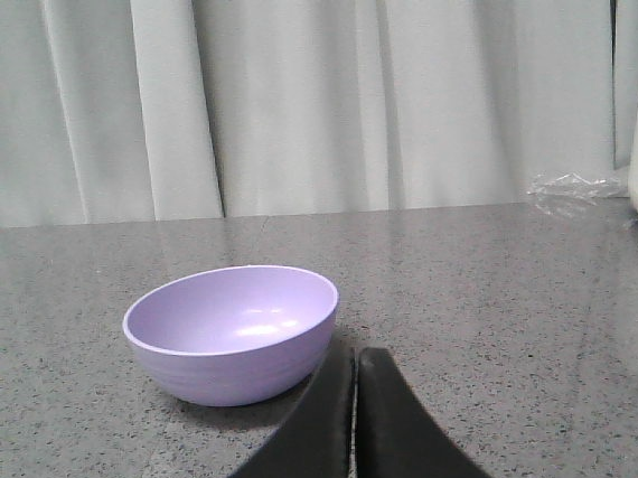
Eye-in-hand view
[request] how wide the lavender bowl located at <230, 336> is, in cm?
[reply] 11.4 centimeters.
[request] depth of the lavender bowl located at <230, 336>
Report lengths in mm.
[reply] 402 millimeters.
